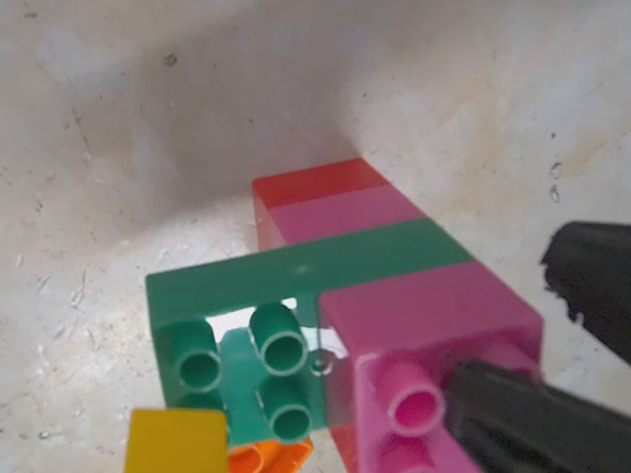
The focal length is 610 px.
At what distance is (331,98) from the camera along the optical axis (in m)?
0.161

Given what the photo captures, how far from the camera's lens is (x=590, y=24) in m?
0.177

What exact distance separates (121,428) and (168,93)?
9.8 centimetres

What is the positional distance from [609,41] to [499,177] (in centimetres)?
4.1

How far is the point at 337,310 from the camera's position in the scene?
118 mm

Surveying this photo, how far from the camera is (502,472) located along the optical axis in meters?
0.109

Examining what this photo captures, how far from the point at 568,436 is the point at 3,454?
15.1cm

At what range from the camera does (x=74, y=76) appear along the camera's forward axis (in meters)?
0.136

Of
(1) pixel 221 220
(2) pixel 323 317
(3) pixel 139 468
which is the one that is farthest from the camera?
(1) pixel 221 220

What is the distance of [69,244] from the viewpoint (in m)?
0.152

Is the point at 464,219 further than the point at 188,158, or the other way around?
the point at 464,219

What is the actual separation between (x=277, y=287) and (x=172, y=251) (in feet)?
0.171

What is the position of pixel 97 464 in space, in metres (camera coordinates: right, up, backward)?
(-0.069, -0.067, -0.184)

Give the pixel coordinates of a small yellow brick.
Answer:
[173,466]

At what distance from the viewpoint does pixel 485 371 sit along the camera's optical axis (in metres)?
0.111

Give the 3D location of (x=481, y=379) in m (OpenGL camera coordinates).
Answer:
(0.024, -0.021, -0.110)

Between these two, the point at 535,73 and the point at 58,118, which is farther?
the point at 535,73

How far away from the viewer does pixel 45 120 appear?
13.7 centimetres

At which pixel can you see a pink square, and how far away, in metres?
(431, 321), 0.116 metres
